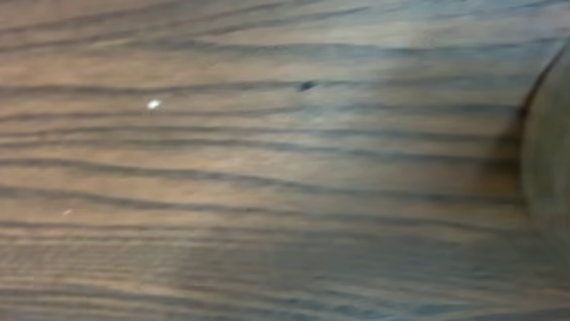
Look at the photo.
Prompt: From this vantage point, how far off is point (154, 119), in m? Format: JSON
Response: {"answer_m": 0.154}

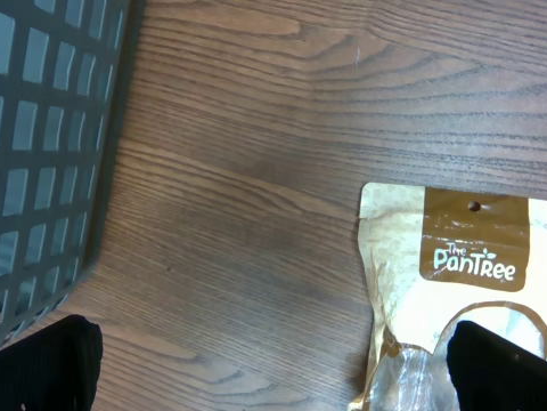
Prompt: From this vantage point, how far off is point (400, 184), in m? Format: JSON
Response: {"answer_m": 0.277}

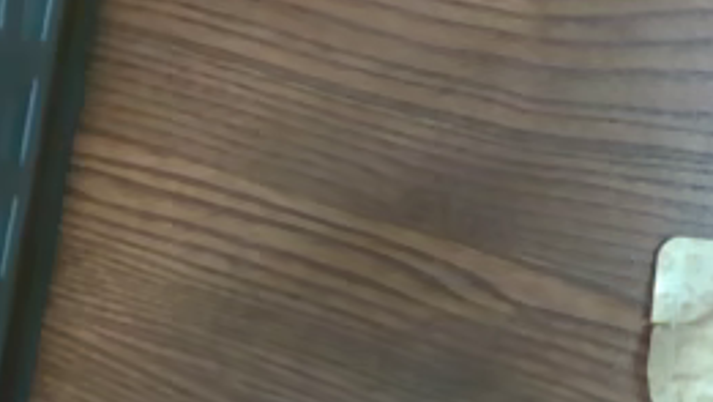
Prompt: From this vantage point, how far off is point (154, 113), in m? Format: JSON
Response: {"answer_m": 0.323}

